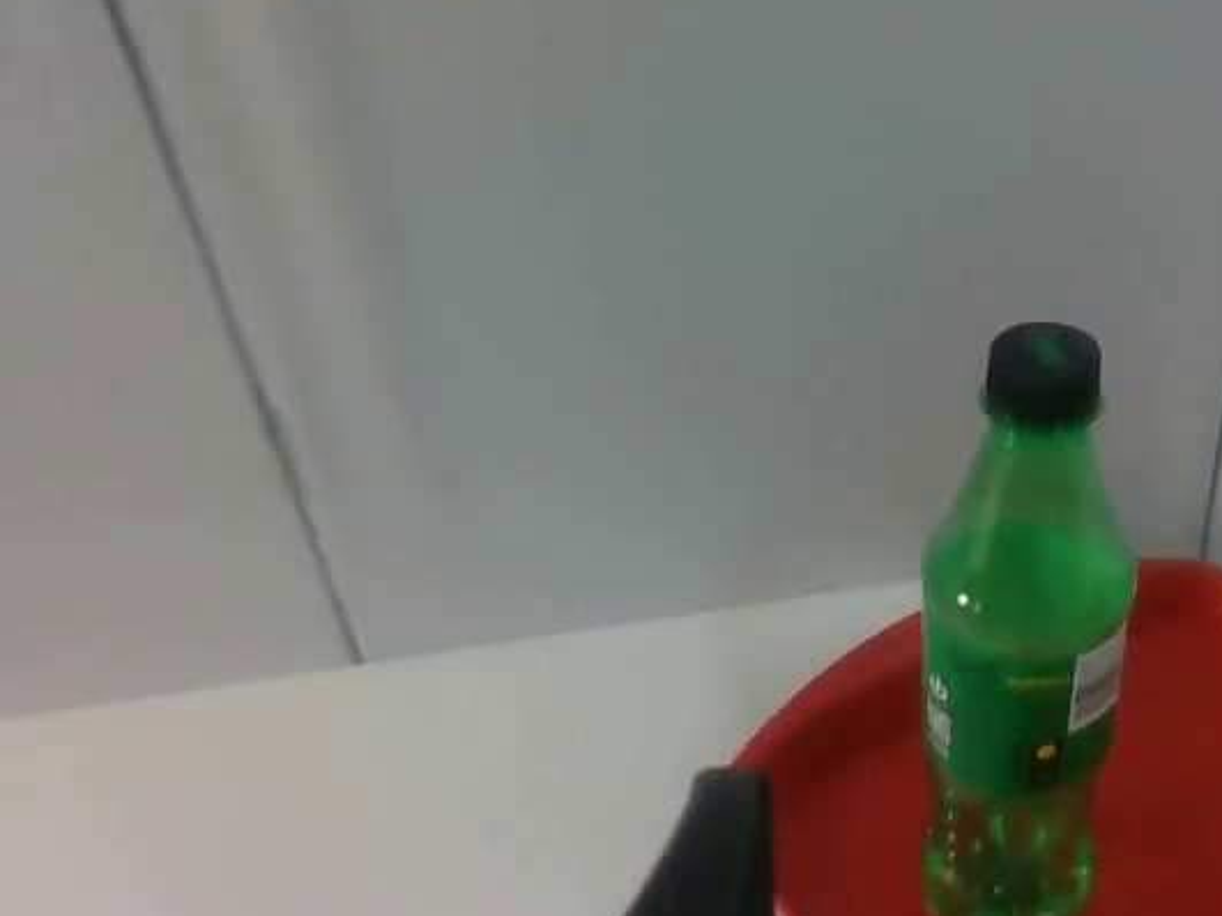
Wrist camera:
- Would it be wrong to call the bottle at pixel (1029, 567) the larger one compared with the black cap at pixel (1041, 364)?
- No
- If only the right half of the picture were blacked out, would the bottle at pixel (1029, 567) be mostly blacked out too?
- Yes
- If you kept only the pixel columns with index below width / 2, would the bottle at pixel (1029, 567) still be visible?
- No
